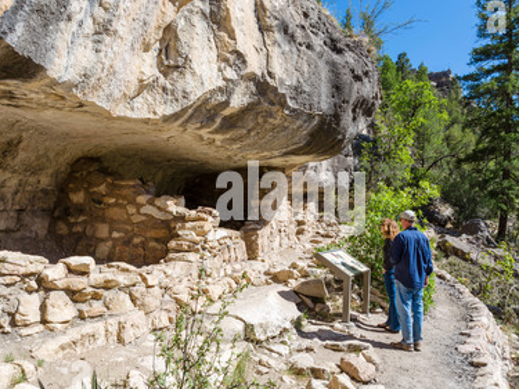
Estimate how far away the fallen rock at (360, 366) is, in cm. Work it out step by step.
Opposite edges: (342, 356), (374, 380)
Real span ≈ 31.9 cm
Span in the image = sqrt((374 - 342)^2 + (380 - 356)^2) = 40 px
Focal length ≈ 370 px
Distance = focal length * real span / span in the image = 370 * 31.9 / 40 = 295.1 cm
